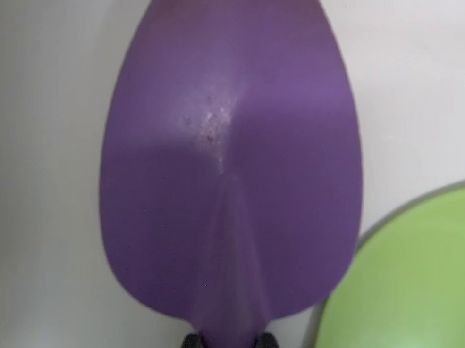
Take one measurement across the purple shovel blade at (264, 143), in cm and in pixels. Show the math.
True size ≈ 6.8 cm
Edges: (105, 135), (359, 149)
Size in pixels = √((359 - 105)² + (149 - 135)²) = 254 px
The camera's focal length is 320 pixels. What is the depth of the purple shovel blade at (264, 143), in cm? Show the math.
Distance = focal length × true size / size in pixels = 320 × 6.8 / 254 = 8.6 cm
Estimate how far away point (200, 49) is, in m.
0.078
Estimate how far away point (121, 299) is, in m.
0.102
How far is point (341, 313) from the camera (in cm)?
9.3
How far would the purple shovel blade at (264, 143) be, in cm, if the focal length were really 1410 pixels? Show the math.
Distance = focal length × true size / size in pixels = 1410 × 6.8 / 254 = 37.7 cm
